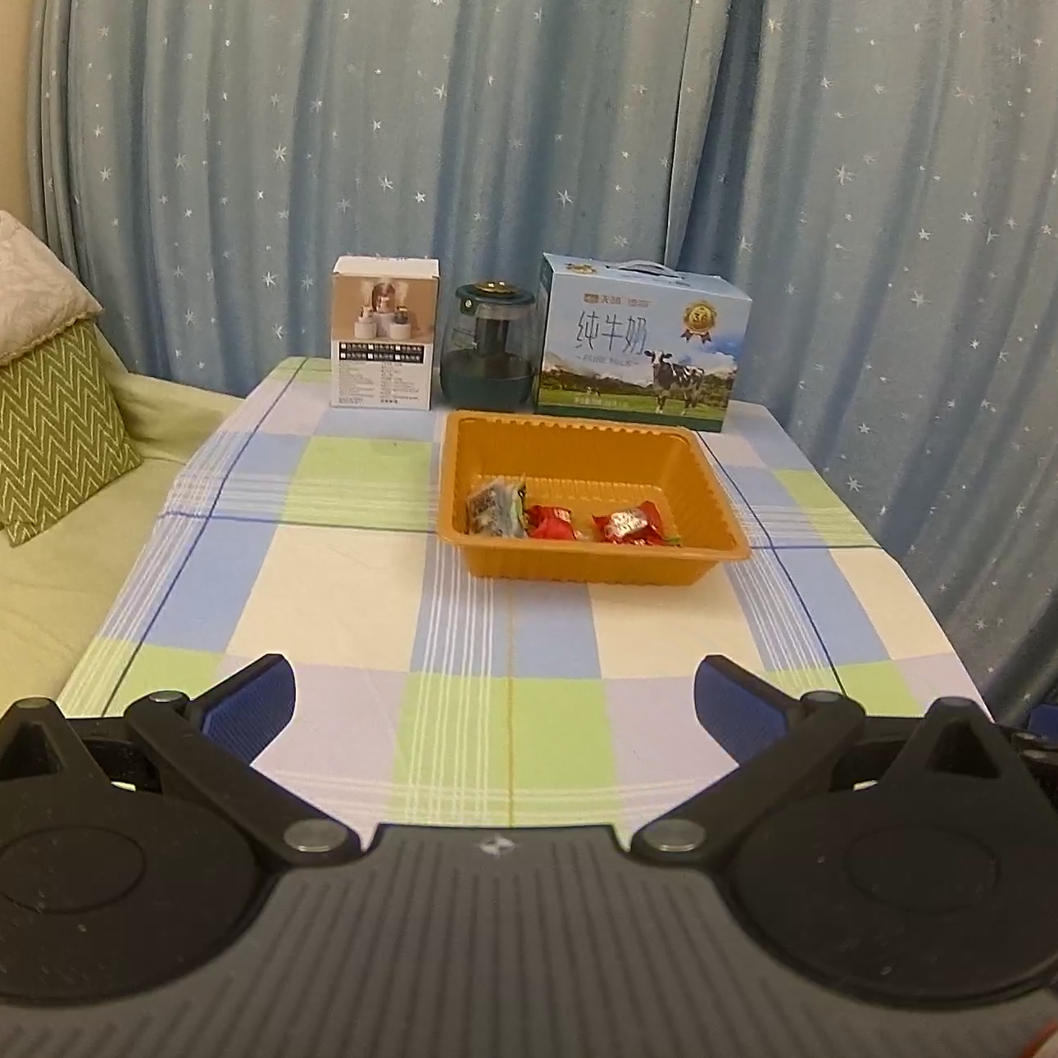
**Where the orange plastic tray located at [708, 476] is the reference, is the grey-green snack packet right or left of it in the photo?**
Left.

**To bring the blue milk carton located at [642, 343] to the white product box located at [385, 333], should the robot move it toward the left or the right side of the image?**
Left.

**Does the blue milk carton located at [642, 343] need to move down or up in the image so that it reaches the grey-green snack packet?**
Down.

**Is the orange plastic tray located at [708, 476] narrow enough to go between the gripper's fingers at their full opening of 50cm? Yes or no?**
Yes.

